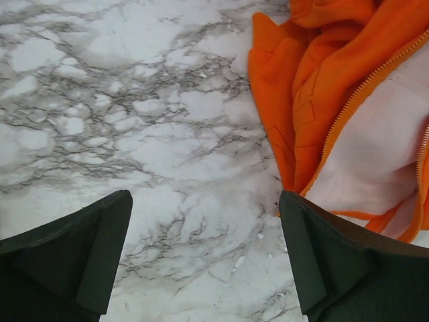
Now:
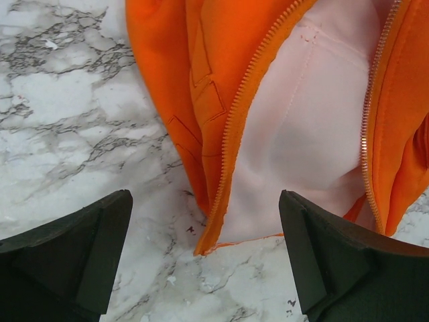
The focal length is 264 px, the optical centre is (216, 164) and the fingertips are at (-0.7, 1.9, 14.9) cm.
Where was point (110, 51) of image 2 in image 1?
[235, 81]
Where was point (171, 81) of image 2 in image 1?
[274, 102]
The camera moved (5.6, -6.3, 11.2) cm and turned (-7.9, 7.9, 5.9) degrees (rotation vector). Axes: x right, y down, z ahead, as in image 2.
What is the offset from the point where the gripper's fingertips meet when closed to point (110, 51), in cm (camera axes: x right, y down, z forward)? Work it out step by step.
In image 1: (235, 81)
Lens distortion: small
Corrected for the turn = (235, 81) rotated by (7.9, -7.9, -5.9) degrees = (187, 39)
Disparity in x = 187 - 110 = 77 px
Pixels from centre = 187 - 216 = -29 px
Depth = (focal length × move right - pixels from centre × move ahead) / disparity = (264 × 5.6 - (-29) × 11.2) / 77 = (1478.4 - (-324.8)) / 77 = 1803.2 / 77 = 23.4 cm
Right of the camera ≈ -9.6 cm
Down from the camera ≈ -10.1 cm
From the fingertips = (right, down, depth) - fingertips = (-9.6, -10.1, 23.4) - (-0.7, 1.9, 14.9) = (-8.9, -12.0, 8.5) cm
Between the fingers? no
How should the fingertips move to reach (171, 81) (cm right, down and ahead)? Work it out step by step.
In image 1: (274, 102)
Lens distortion: small
Corrected for the turn = (274, 102) rotated by (7.9, -7.9, -5.9) degrees = (230, 60)
Disparity in x = 230 - 171 = 59 px
Pixels from centre = 230 - 216 = 14 px
Depth = (focal length × move right - pixels from centre × move ahead) / disparity = (264 × 5.6 - 14 × 11.2) / 59 = (1478.4 - 156.8) / 59 = 1321.6 / 59 = 22.4 cm
Right of the camera = (x - centre x) × depth / focal length = (171 - 216) × 22.4 / 264 = -3.8 cm
Down from the camera = (y - centre y) × depth / focal length = (81 - 164) × 22.4 / 264 = -7.0 cm
From the fingertips = (right, down, depth) - fingertips = (-3.8, -7.0, 22.4) - (-0.7, 1.9, 14.9) = (-3.1, -8.9, 7.5) cm
Between the fingers? no
